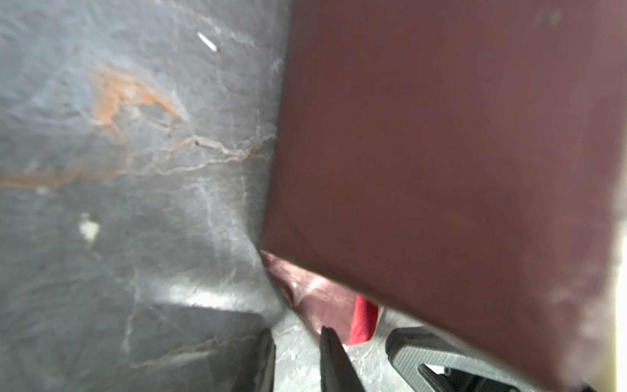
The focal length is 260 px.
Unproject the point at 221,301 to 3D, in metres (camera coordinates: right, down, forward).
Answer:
(-0.030, 0.032, 0.081)

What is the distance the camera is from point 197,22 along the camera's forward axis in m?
0.066

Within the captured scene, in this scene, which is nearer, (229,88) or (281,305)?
(229,88)

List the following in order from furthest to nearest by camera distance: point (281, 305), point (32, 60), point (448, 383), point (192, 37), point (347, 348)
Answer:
point (448, 383), point (347, 348), point (281, 305), point (192, 37), point (32, 60)

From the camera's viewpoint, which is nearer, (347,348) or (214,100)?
(214,100)

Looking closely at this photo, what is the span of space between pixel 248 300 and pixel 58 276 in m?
0.052

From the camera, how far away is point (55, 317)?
51mm

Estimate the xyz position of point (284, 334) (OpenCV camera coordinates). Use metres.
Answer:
(-0.012, 0.053, 0.104)

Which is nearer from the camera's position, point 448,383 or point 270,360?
point 270,360

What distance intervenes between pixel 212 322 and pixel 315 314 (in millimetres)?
42

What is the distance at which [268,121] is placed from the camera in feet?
0.283

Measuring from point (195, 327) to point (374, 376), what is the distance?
14.3 cm

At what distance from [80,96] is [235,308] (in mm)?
69

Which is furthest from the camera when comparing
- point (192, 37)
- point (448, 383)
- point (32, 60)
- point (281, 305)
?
point (448, 383)

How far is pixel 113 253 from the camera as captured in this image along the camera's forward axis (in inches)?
2.27

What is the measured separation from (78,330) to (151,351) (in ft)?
0.061

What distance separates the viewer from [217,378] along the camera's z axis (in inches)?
3.25

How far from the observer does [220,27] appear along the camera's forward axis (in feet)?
0.230

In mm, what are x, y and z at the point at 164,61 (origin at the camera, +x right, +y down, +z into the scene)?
(-37, -31, 61)

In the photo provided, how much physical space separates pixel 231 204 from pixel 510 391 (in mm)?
175

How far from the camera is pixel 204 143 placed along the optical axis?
0.071m

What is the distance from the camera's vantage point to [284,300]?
0.102 meters

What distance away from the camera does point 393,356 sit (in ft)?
0.498
